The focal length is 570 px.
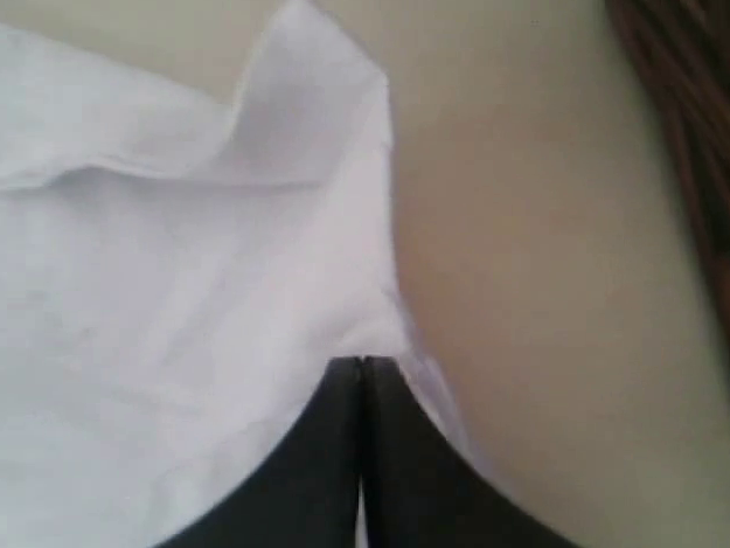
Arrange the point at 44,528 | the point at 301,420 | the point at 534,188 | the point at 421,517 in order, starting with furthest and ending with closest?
the point at 534,188 > the point at 44,528 > the point at 301,420 > the point at 421,517

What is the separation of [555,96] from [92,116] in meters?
0.15

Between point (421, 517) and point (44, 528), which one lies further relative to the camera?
point (44, 528)

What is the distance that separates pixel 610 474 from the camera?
0.17 metres

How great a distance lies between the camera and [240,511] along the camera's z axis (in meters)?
0.07

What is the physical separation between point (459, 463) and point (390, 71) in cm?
14.8

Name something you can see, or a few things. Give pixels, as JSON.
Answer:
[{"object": "white T-shirt", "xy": [162, 283]}]

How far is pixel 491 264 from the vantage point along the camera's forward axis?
18.1 centimetres

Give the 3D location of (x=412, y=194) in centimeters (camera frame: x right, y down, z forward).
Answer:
(1.5, -2.6, 18.4)

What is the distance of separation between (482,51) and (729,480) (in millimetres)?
154

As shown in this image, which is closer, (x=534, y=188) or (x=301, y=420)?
(x=301, y=420)

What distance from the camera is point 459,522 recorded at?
0.07 m

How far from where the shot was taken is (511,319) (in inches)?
6.98

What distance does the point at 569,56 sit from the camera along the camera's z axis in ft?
0.67

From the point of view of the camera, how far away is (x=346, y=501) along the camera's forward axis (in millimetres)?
70

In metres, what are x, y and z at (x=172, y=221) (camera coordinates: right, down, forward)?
(-0.055, -0.015, 0.164)

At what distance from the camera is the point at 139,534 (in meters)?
0.14

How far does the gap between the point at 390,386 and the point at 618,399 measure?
103 millimetres
